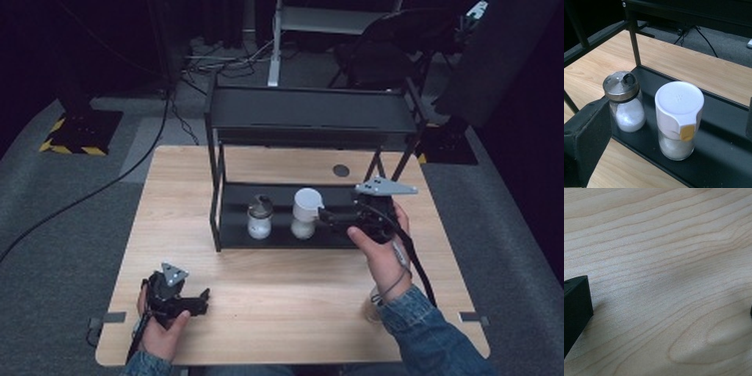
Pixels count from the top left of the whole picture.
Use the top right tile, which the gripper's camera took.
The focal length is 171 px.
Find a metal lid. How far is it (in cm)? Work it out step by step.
Location: (620, 86)
Endpoints: (604, 90), (638, 82)
Apparent span = sqrt((638 - 604)^2 + (90 - 82)^2) = 35 px
True span: about 5.1 cm
Distance from the camera = focal length * true span / apparent span = 171 * 5.1 / 35 = 24.9 cm
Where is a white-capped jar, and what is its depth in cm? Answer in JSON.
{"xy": [678, 117], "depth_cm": 18.6}
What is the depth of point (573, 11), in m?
0.252
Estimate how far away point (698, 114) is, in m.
0.194
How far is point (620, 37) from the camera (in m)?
0.594
